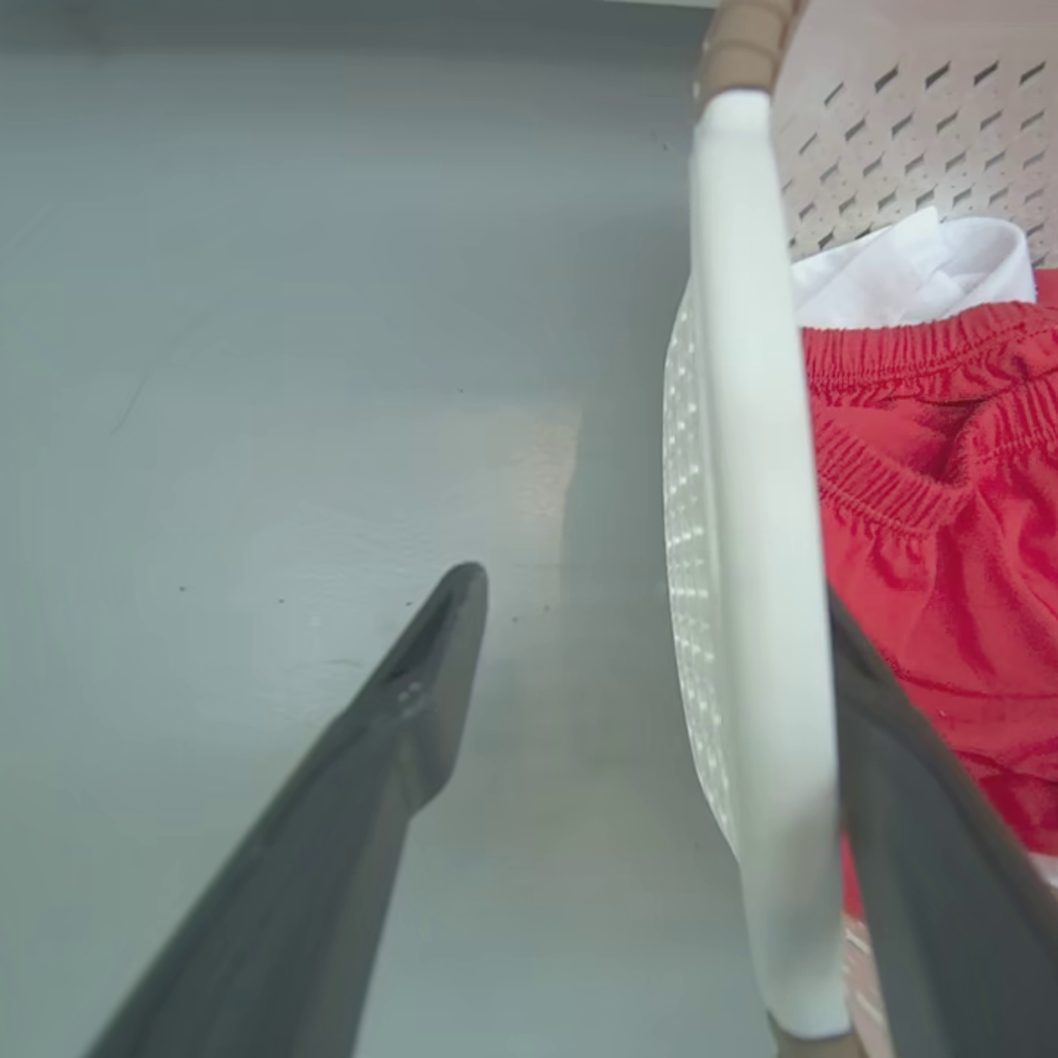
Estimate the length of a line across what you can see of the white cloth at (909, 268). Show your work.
True size: about 3.0 cm
Edge pixels: (901, 221), (920, 322)
Size in pixels = sqrt((920 - 901)^2 + (322 - 221)^2) = 103 px
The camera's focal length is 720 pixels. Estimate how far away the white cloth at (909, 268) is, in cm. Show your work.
Depth = focal length * true size / size in pixels = 720 * 3.0 / 103 = 21.0 cm
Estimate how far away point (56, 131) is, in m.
0.224
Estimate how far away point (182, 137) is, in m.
0.232
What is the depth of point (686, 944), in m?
0.244
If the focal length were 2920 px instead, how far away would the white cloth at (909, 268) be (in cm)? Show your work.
Depth = focal length * true size / size in pixels = 2920 * 3.0 / 103 = 85.0 cm
